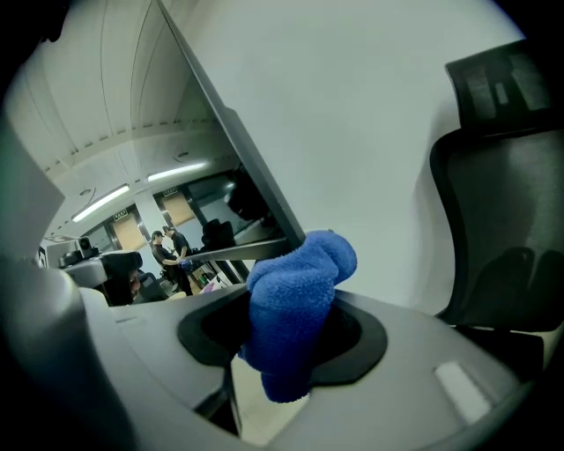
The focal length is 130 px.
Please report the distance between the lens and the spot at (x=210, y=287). The depth of the spot at (x=210, y=287) is 1.41 m.
